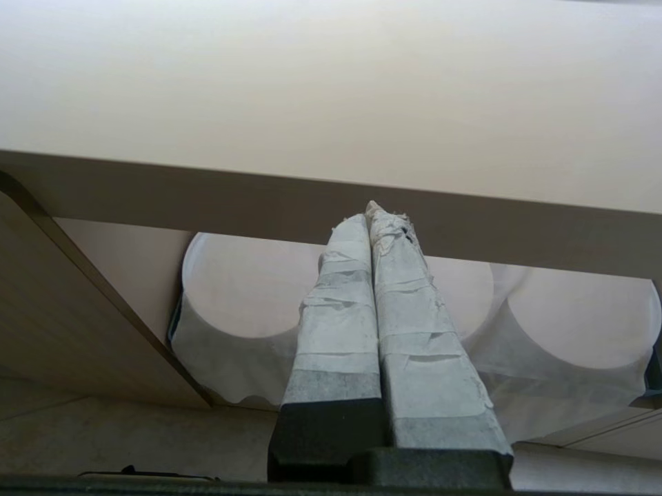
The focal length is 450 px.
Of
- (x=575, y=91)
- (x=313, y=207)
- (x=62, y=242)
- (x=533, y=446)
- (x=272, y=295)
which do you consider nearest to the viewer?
(x=313, y=207)

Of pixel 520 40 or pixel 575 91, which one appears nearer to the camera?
pixel 575 91

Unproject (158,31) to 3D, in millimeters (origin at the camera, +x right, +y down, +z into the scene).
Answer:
(-147, -185, 370)

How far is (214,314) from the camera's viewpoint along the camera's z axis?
2.224 ft

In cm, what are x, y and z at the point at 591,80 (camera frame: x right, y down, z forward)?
(21.0, -13.6, 34.9)

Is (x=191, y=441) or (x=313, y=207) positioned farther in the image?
(x=191, y=441)

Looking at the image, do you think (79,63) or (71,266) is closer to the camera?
(79,63)

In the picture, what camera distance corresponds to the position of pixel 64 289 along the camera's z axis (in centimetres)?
50.2

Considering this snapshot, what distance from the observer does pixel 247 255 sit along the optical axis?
73.0 cm

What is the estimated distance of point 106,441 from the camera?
1014mm

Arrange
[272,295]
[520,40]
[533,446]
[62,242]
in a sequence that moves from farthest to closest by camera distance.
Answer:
[533,446]
[272,295]
[62,242]
[520,40]

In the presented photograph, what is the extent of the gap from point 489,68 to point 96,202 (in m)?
0.337

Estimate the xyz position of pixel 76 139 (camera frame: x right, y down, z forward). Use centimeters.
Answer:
(-17.7, -7.5, 30.1)

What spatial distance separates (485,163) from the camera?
299mm

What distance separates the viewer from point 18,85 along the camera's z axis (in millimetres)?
329

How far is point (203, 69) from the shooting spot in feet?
1.130

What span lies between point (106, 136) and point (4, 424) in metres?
1.082

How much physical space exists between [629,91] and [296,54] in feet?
0.880

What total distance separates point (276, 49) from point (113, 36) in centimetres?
13.9

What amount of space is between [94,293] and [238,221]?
25.8 cm

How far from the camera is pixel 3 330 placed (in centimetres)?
67.1

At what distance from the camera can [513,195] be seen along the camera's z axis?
28.6 centimetres

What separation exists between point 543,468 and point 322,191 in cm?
98.5
